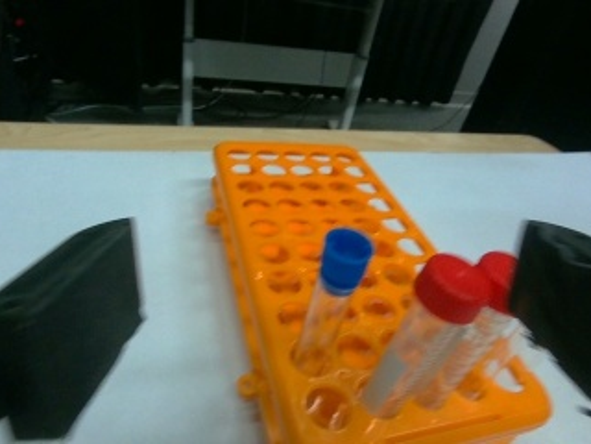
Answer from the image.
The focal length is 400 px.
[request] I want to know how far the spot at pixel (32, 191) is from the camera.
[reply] In this image, the depth of the spot at pixel (32, 191) is roughly 30.2 centimeters.
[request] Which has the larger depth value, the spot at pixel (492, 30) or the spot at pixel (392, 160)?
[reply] Between the spot at pixel (492, 30) and the spot at pixel (392, 160), the greater distance from the camera belongs to the spot at pixel (492, 30).
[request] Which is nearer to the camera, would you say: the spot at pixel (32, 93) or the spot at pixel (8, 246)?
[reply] Weighing the spot at pixel (32, 93) against the spot at pixel (8, 246) for camera distance, the nearer is the spot at pixel (8, 246).
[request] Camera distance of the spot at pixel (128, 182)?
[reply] From where the picture was taken, the spot at pixel (128, 182) is about 33.4 centimeters away.
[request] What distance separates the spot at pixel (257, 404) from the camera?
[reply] The camera sees the spot at pixel (257, 404) at a depth of 20.4 centimeters.
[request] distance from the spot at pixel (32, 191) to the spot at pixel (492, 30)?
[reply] Taking depth into account, the spot at pixel (32, 191) and the spot at pixel (492, 30) are 284.1 centimeters apart.
